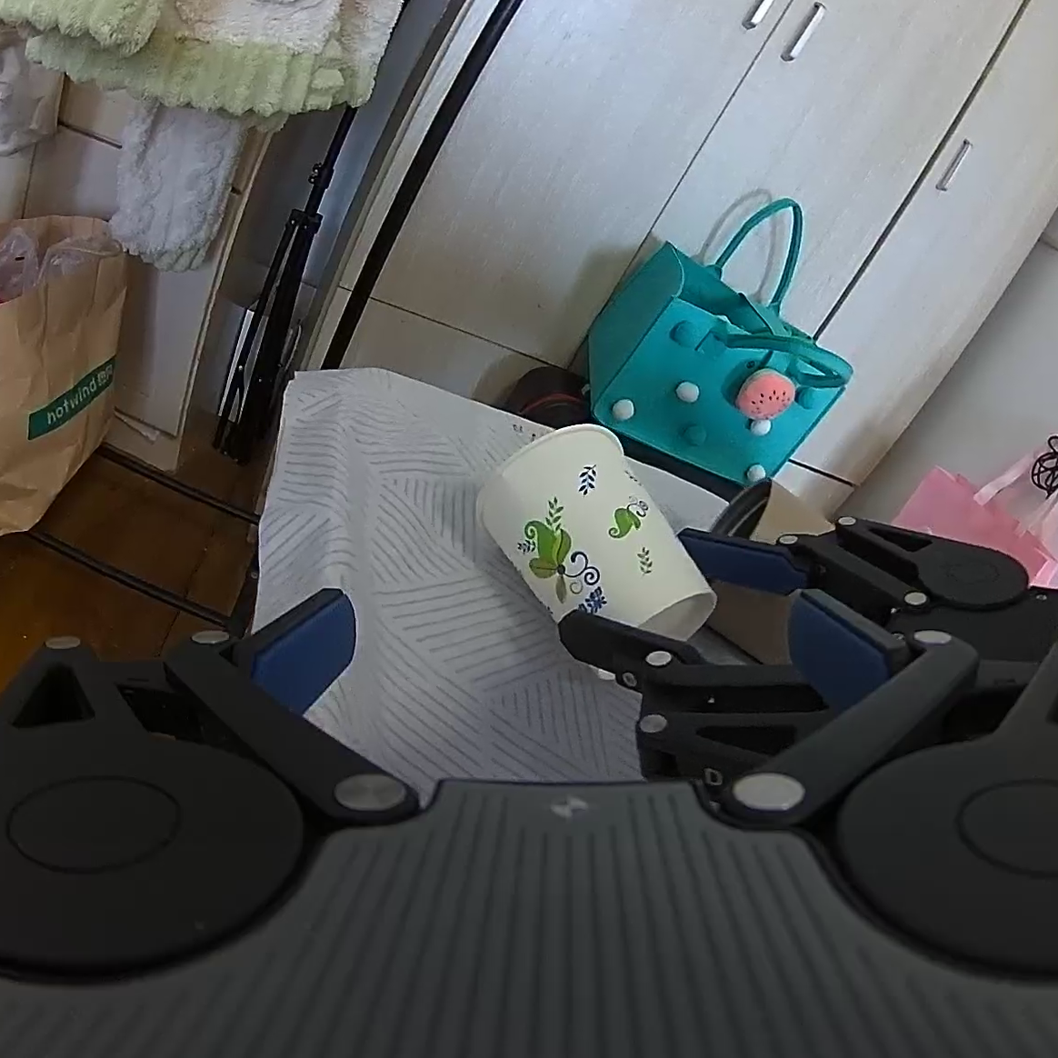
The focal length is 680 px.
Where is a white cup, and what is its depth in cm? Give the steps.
Location: (563, 505)
Edge pixels: (532, 589), (659, 509)
Size in pixels = √((659 - 532)² + (589 - 509)²) = 150 px
Real size ≈ 5.6 cm
Depth = focal length × real size / size in pixels = 680 × 5.6 / 150 = 25.4 cm
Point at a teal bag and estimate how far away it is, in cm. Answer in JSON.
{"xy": [700, 370], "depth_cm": 78.3}
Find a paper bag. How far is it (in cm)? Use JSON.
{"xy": [8, 386], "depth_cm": 56.1}
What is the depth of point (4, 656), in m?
0.629
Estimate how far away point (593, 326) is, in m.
0.945
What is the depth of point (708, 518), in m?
0.407
